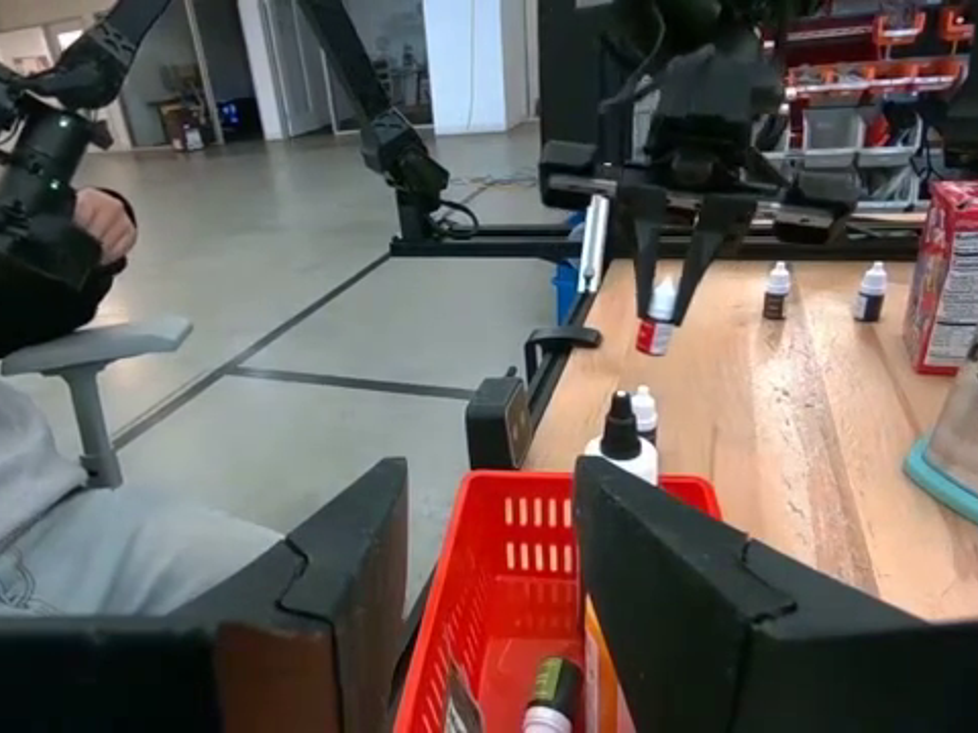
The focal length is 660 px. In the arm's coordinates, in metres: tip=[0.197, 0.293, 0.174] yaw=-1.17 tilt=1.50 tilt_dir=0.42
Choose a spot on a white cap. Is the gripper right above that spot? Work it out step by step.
White cap: pixel (663, 296)
Where the gripper would land: below the image
Error right in the image: about 0.117 m
Error up in the image: about 0.285 m
Image right, in the arm's axes = (cos(yaw), sin(yaw)) = (cos(-1.17), sin(-1.17)) = (0.390, -0.921)
Image up, in the arm's axes = (-sin(yaw), cos(yaw)) = (0.921, 0.390)
Move = error right * image right + error up * image up = 0.117 * (0.390, -0.921) + 0.285 * (0.921, 0.390) = (0.308, 0.003) m
New position = tip + move = (0.197, 0.293) + (0.308, 0.003) = (0.505, 0.296) m
Distance to move = sqrt(0.308^2 + 0.003^2) = 0.308 m
Lined up (within 0.02 m)? 0.308 >= 0.02, so no
